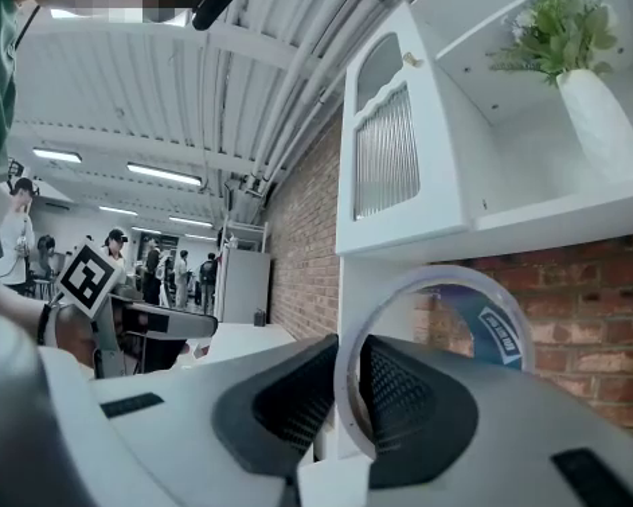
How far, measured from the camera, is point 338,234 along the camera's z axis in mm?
458

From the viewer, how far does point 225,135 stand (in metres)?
2.40

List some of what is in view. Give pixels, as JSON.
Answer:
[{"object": "white vase", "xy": [596, 116]}]

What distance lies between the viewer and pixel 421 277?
0.301 feet

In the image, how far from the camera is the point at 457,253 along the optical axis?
13.76 inches

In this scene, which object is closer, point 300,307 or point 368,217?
point 368,217

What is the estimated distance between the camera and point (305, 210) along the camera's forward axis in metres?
1.74

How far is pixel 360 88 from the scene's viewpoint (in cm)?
45.6

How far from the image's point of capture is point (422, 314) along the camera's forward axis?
1.887 ft

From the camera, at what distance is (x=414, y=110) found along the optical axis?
260 millimetres

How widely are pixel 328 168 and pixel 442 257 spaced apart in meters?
1.19

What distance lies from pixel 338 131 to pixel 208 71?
1.47 metres

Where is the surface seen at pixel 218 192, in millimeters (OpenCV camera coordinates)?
(-2088, -1232, 4057)

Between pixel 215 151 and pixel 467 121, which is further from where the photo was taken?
pixel 215 151

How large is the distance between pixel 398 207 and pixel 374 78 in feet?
1.27

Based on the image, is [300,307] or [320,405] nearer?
[320,405]

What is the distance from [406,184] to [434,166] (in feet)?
0.20

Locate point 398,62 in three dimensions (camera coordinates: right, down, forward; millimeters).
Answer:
(162, -413, 307)
